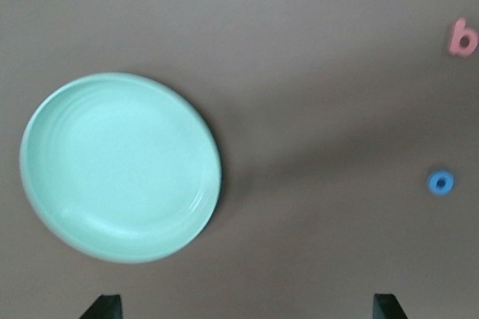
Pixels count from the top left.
Width of the green plate please.
Answer:
around 0.196 meters
